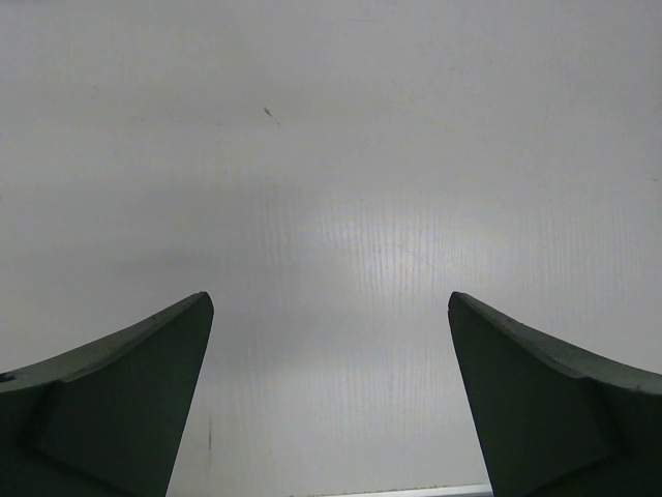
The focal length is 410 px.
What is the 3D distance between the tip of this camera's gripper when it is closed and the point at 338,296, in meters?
0.14

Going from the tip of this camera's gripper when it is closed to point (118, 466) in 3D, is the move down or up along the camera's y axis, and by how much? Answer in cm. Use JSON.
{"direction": "down", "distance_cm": 2.9}

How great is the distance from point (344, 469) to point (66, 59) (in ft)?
1.11

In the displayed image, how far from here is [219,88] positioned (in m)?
0.28

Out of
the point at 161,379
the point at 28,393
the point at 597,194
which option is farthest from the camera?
the point at 597,194

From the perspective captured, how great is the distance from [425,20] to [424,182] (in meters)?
0.12

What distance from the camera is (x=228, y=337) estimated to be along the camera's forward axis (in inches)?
11.00

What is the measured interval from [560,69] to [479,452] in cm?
29.0

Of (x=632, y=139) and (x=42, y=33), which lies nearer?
(x=42, y=33)

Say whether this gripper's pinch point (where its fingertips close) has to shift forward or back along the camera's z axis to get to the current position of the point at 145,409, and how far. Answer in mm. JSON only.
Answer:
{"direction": "back", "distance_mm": 51}

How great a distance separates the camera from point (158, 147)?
27.2 centimetres

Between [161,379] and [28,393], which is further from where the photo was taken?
[161,379]

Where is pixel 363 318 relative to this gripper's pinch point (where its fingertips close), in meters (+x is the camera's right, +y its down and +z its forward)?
(0.023, 0.028, 0.138)

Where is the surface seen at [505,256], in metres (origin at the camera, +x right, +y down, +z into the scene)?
(0.126, 0.001, 0.296)

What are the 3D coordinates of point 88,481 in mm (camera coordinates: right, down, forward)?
(-47, 44, 77)

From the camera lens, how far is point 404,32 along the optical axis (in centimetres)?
28.6

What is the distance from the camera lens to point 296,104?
0.917ft

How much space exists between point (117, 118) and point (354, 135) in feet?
0.53

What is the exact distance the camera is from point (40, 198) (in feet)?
0.87

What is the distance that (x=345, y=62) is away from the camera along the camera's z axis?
28.2 cm

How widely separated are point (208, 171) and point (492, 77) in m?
0.21

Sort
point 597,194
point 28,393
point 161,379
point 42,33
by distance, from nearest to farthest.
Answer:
point 28,393 < point 161,379 < point 42,33 < point 597,194

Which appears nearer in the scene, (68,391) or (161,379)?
(68,391)

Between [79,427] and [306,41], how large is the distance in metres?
0.27

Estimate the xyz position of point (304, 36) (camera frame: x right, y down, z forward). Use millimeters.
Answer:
(-20, -151, 279)

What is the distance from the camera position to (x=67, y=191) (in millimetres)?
267

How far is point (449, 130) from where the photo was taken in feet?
0.95
